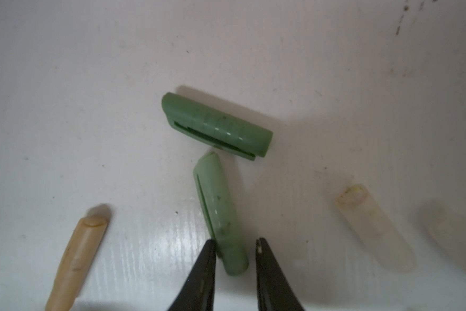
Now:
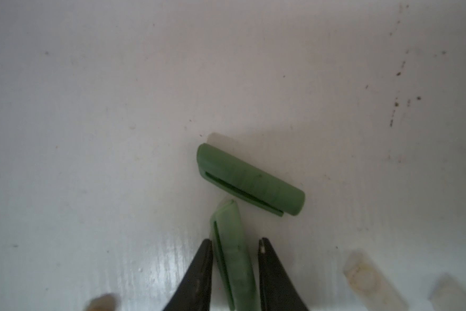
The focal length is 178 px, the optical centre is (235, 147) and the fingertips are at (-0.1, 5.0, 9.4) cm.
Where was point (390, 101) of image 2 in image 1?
[398, 5]
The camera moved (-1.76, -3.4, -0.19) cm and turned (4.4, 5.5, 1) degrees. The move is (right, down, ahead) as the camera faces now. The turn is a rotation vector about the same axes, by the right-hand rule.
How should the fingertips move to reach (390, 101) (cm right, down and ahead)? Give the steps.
Same point in image 1: (398, 5)
Lens distortion: small
Corrected for the turn = (398, 5) rotated by (-4.4, -5.5, -1) degrees = (360, 33)
Disparity in y = 33 - 101 = -68 px
Pixels from centre = 33 - 147 = -114 px
Depth = (focal length * move down - pixels from centre * move ahead) / disparity = (178 * (-3.4) - (-114) * (-0.19)) / (-68) = (-605.2 - 21.66) / (-68) = -626.86 / (-68) = 9.2 cm
Right of the camera: about 8.0 cm
Down from the camera: about -2.2 cm
From the fingertips = (right, down, depth) - fingertips = (8.0, -2.2, 9.2) - (-0.1, 5.0, 9.4) = (8.1, -7.2, -0.2) cm
Between the fingers? no
